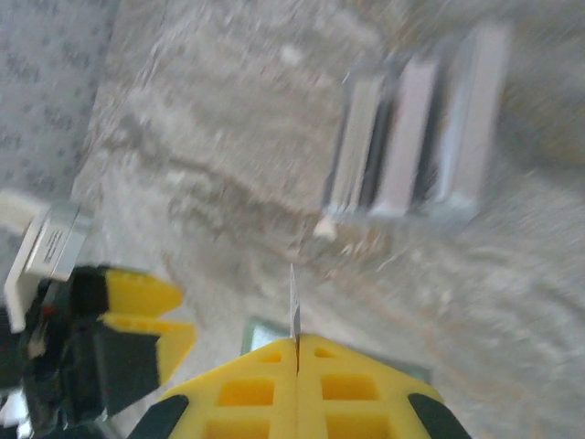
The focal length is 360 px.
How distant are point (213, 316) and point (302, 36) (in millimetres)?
288

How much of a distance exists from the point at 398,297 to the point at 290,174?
144 millimetres

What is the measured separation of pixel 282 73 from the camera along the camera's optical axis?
35.1 centimetres

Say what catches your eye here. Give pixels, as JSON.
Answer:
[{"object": "card", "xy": [294, 306]}]

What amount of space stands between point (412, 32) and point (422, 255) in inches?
6.76

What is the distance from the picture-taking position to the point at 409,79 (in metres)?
0.199

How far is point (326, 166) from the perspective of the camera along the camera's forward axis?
0.301 m

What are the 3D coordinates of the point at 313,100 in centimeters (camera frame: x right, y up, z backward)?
(1.7, 10.8, -32.2)

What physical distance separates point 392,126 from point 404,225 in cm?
7.6

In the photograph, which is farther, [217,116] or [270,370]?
[217,116]

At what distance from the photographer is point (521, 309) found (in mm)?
204

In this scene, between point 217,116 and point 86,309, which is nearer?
point 86,309

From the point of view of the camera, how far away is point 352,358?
0.078 metres

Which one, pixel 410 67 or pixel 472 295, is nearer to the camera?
pixel 410 67

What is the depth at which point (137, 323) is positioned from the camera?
227 mm

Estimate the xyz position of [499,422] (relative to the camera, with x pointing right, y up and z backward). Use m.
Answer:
(0.118, -0.116, -0.202)

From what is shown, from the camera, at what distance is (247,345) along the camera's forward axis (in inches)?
12.38

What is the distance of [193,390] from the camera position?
0.066m
